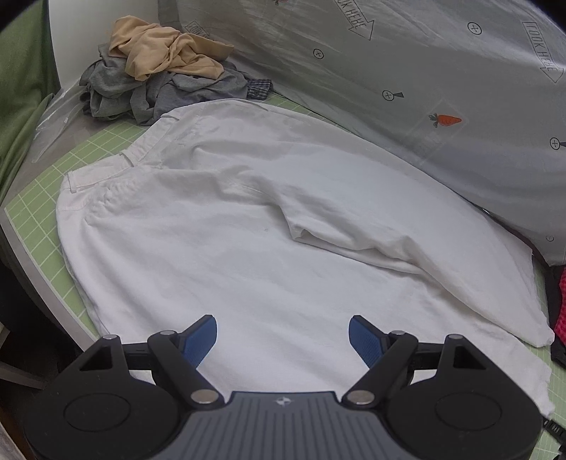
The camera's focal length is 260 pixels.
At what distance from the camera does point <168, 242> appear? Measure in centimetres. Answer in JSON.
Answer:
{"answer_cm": 29.0}
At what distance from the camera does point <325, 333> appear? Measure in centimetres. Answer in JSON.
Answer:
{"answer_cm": 28.2}
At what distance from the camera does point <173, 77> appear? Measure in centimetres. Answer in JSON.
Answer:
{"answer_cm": 42.8}
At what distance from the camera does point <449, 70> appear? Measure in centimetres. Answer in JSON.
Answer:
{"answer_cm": 33.9}
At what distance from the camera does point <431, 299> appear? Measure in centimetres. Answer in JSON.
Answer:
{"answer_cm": 33.8}
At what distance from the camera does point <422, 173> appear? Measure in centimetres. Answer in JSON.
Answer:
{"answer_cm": 51.7}
